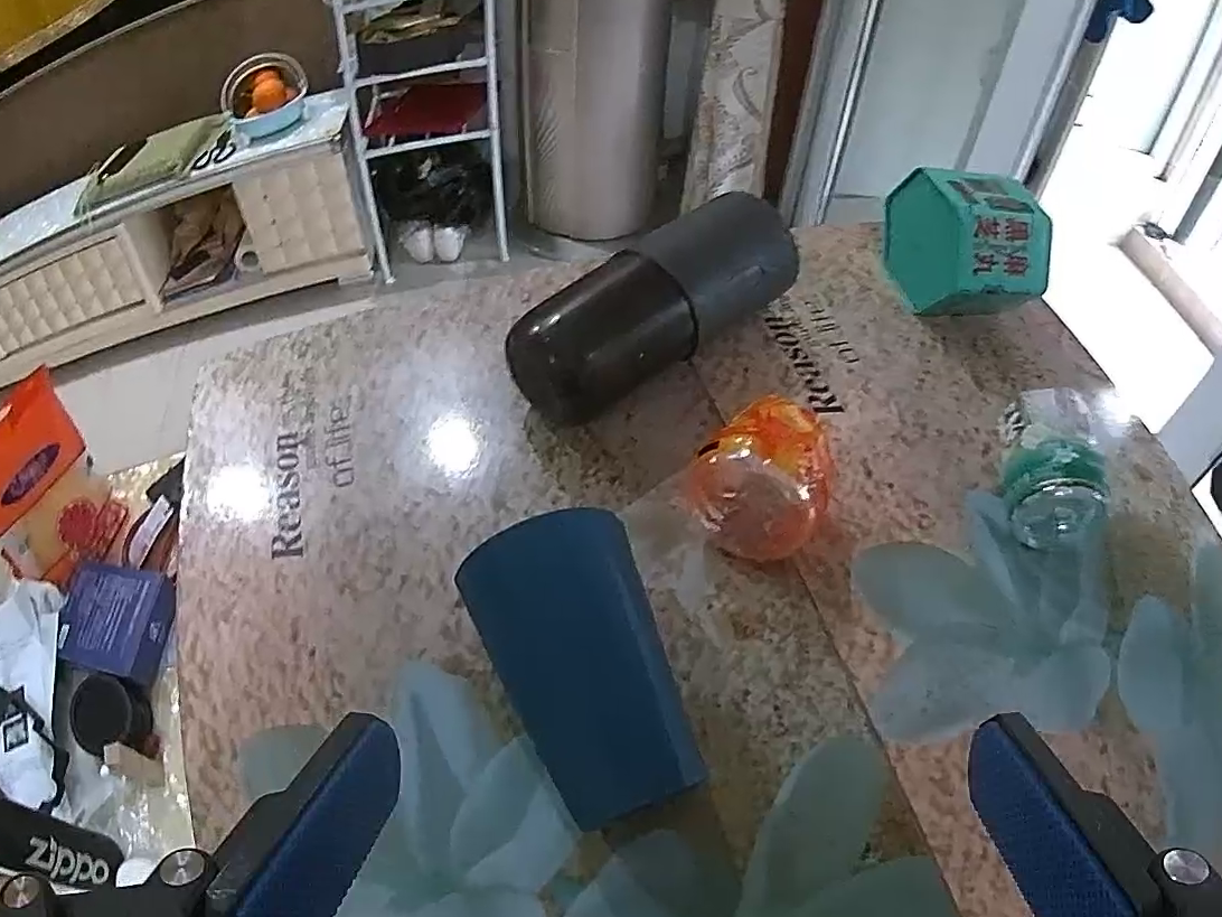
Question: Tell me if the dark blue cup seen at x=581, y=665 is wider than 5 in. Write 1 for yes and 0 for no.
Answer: 0

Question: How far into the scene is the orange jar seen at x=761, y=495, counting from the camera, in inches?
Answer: 12.1 in

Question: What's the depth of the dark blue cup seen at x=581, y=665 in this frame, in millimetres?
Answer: 245 mm

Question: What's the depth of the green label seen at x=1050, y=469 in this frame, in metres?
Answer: 0.335 m

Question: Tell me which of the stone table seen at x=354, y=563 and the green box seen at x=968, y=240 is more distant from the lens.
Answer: the green box

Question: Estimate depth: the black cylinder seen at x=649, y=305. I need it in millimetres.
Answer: 348 mm

